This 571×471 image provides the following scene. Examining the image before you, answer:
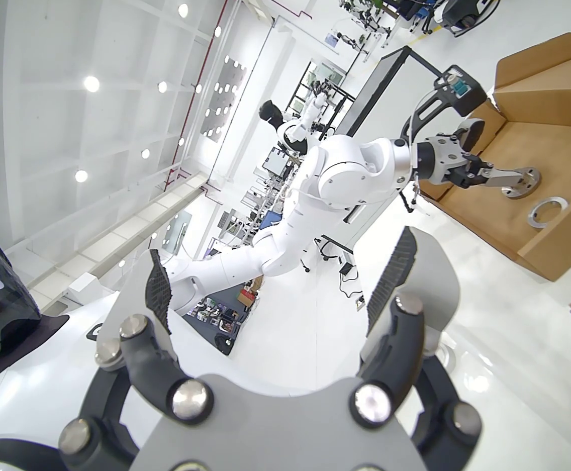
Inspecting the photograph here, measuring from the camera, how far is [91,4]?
2.805 m

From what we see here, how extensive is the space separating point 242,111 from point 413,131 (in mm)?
6427

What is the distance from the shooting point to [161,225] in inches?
231.73

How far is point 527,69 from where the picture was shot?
16.18 inches

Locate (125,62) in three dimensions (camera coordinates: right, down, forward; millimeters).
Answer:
(-2623, -2815, 3753)

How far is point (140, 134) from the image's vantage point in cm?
492.0

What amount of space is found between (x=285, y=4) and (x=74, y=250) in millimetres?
6784

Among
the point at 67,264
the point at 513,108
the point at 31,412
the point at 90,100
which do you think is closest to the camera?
the point at 31,412

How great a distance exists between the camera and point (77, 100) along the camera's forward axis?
11.025 ft

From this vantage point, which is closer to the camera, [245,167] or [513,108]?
[513,108]

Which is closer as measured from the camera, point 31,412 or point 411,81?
point 31,412

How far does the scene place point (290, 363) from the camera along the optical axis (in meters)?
2.446

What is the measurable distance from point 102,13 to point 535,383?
5.036m

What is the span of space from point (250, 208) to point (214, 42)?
3971mm

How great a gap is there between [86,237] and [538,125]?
6428mm

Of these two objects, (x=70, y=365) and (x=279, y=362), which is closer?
(x=70, y=365)

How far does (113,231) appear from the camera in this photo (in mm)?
5289

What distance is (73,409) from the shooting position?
26.5cm

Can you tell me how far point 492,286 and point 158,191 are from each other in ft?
23.456

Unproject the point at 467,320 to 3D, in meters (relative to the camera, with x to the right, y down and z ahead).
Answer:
(0.268, 0.127, 0.347)

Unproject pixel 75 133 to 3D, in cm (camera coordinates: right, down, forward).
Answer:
(-328.7, -158.1, 358.8)

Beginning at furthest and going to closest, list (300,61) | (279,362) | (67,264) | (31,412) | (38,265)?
(300,61) → (67,264) → (38,265) → (279,362) → (31,412)

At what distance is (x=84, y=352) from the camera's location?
310 mm
